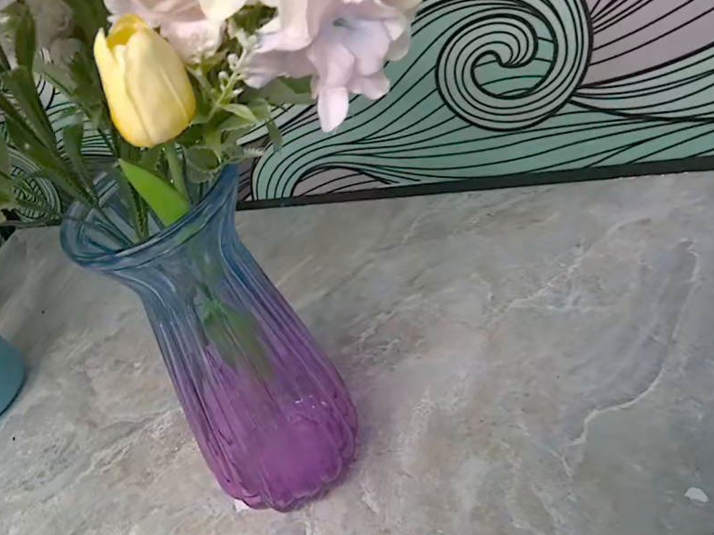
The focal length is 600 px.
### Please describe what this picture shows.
A ribbed glass vase holding flowers and greenery stands on a grey marbled surface in front of a panel with a swirling wave pattern.

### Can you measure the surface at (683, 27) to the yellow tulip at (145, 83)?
44.9 cm.

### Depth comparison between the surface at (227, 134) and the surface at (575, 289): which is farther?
The surface at (575, 289).

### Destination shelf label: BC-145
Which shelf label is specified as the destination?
Shelf label BC-145

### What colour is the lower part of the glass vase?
The lower part of the vase is purple.

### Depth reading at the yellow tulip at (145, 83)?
20.1 cm.

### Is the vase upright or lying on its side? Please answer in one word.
Upright

